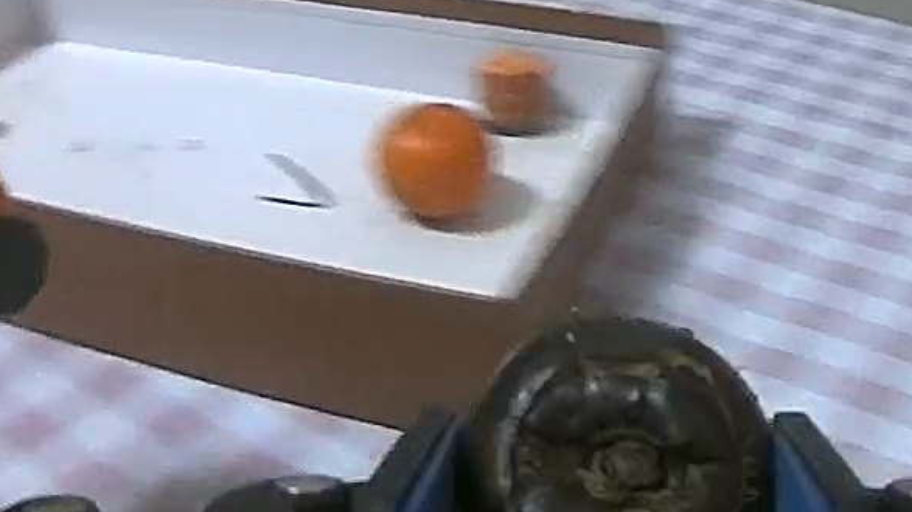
<question>If this photo were flipped upside down, would the small orange citrus fruit at x=431, y=157 appear above the dark round fruit at x=612, y=480?
[A] yes [B] no</question>
<answer>B</answer>
<question>If the dark round fruit at x=612, y=480 is tapped gently on its right side as the camera sees it, so it shifts a bit, are the small orange citrus fruit at x=431, y=157 and the dark round fruit at x=612, y=480 further apart or closer together afterwards?
[A] closer together [B] further apart</question>
<answer>A</answer>
<question>If the photo were read like a map with north at the top, which of the dark round fruit at x=612, y=480 or the small orange citrus fruit at x=431, y=157 would be further south?
[A] the dark round fruit [B] the small orange citrus fruit</question>
<answer>A</answer>
<question>From the camera's view, which side of the small orange citrus fruit at x=431, y=157 faces away from the dark round fruit at x=612, y=480, left or right, so a sideways reach there won't hit the dark round fruit at x=612, y=480?
[A] left [B] right</question>
<answer>A</answer>
